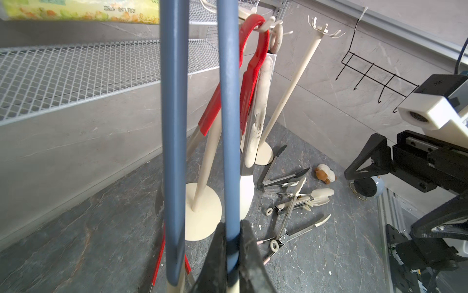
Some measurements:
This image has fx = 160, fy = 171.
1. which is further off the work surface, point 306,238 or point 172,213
point 172,213
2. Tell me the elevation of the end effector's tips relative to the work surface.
327 mm
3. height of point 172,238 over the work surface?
335 mm
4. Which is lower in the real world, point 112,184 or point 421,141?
point 112,184
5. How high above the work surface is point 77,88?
288 mm
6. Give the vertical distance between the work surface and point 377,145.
322 mm
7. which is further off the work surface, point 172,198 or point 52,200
point 172,198
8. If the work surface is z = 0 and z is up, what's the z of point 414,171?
322 mm
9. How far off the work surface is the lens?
425 mm
